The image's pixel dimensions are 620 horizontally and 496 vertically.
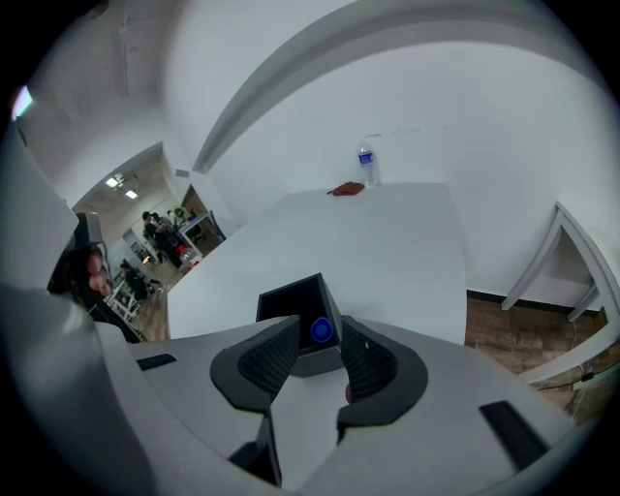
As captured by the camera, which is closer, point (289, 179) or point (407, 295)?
point (407, 295)

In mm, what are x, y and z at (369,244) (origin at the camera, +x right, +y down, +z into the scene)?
(150, -4, 366)

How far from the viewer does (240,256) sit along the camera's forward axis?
56.8 centimetres

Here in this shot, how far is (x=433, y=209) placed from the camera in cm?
36.9

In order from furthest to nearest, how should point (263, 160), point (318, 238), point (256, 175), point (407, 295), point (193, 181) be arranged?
1. point (193, 181)
2. point (256, 175)
3. point (263, 160)
4. point (318, 238)
5. point (407, 295)

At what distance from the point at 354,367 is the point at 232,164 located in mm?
1544

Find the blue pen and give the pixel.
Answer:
(321,331)

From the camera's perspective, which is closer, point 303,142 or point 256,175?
point 303,142

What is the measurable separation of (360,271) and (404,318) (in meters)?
0.13

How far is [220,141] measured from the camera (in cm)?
102.2

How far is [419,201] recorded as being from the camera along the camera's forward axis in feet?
1.39

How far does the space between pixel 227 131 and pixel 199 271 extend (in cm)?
109.2

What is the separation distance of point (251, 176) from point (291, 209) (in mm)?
674

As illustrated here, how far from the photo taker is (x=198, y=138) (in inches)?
36.50

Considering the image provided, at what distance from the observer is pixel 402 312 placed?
0.701ft

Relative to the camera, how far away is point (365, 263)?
32.3cm

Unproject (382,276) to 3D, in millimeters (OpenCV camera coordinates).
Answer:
(145, 63, 283)

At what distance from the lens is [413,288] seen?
23.7 cm
